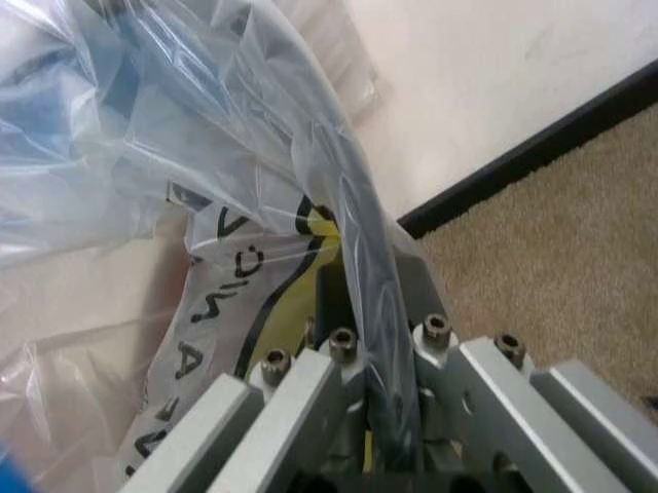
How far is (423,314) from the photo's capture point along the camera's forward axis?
100 mm

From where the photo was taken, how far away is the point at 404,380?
0.087 metres

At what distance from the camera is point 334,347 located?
0.087m

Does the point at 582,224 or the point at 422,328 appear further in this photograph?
the point at 582,224

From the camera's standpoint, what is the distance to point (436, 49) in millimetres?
373

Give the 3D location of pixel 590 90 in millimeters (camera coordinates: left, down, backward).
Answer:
(-345, -154, -427)

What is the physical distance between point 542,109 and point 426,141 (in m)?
0.155

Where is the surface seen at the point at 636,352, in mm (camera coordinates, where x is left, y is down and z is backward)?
(-336, 84, -354)

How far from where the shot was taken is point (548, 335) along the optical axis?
0.404 meters

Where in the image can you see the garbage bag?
(123,102)

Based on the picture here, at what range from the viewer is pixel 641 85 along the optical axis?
0.425 m

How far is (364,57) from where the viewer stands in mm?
365

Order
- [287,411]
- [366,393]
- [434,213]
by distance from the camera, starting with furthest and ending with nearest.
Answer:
[434,213], [366,393], [287,411]

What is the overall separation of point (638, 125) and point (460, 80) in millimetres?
258

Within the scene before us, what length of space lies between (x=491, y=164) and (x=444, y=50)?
0.548 feet

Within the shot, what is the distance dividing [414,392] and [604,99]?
51.6 cm

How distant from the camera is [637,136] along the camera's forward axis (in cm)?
43.1

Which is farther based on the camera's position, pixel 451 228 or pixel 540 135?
pixel 451 228
